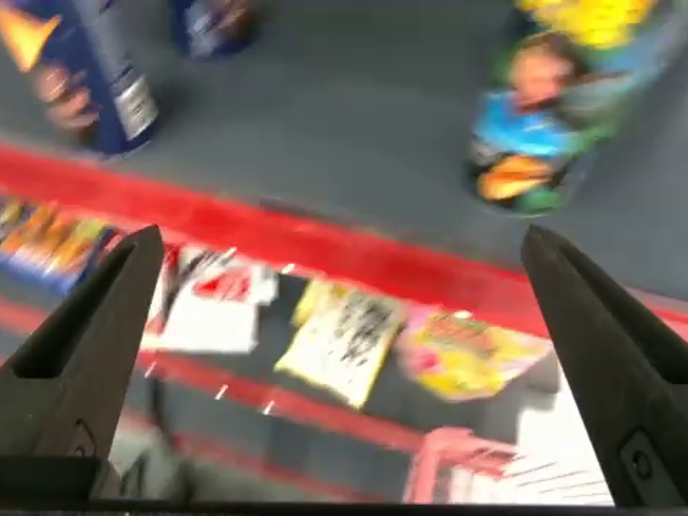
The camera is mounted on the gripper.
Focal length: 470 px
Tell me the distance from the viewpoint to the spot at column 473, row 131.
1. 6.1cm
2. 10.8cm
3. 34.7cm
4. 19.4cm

3

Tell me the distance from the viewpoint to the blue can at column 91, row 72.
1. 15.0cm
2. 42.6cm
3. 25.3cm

3

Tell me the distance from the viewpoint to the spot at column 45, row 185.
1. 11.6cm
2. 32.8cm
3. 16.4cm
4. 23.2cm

2

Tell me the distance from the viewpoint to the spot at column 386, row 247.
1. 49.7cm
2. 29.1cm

2

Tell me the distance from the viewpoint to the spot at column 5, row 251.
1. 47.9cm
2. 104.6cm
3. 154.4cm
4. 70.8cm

4

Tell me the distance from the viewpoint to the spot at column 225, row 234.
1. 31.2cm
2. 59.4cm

1

